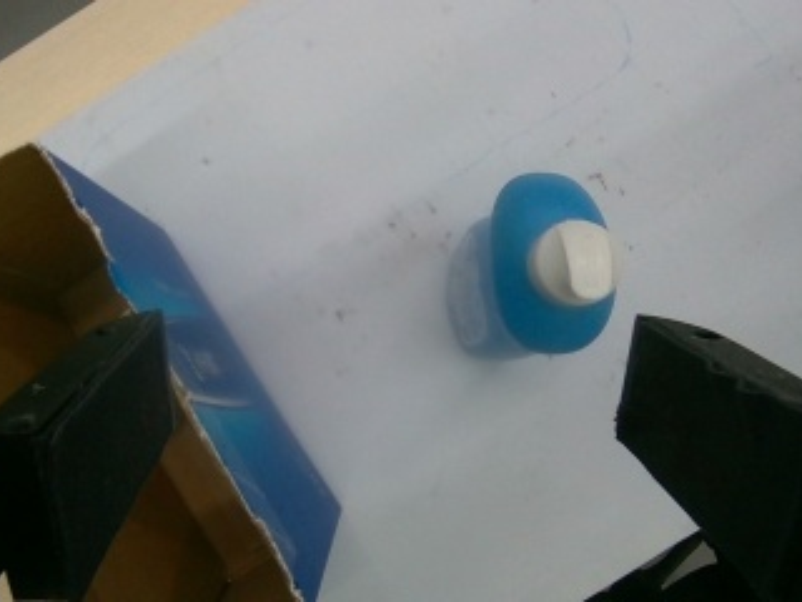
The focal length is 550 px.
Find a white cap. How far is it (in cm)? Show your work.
Position in the image: (575, 254)
Endpoints: (576, 221), (576, 304)
Span in pixels = 304 - 221 = 83 px
Physical span ≈ 3.2 cm
Depth = focal length × physical span / span in pixels = 550 × 3.2 / 83 = 21.2 cm
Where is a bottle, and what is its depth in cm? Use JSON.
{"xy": [535, 269], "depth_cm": 21.2}
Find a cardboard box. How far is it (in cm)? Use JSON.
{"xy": [31, 259], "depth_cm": 34.1}
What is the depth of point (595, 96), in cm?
40.3
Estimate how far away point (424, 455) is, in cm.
38.8
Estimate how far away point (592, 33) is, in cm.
40.7
